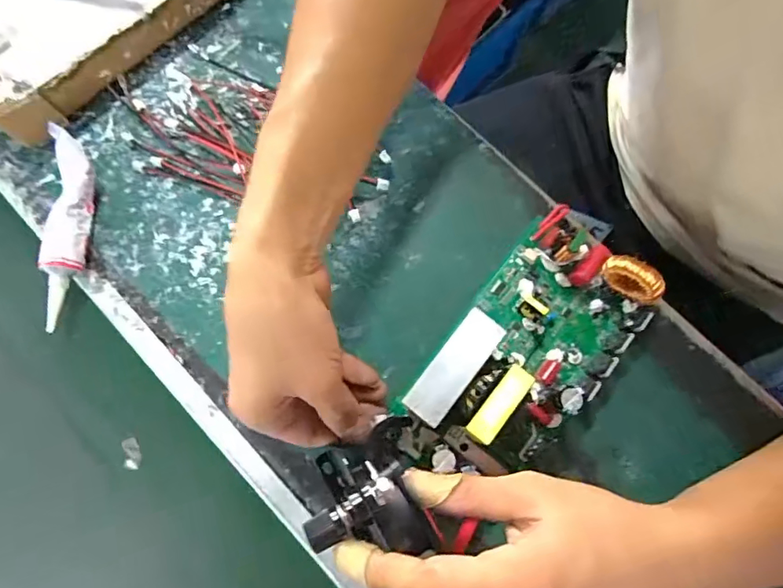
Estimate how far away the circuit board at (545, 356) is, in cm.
30.6
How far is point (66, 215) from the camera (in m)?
0.315
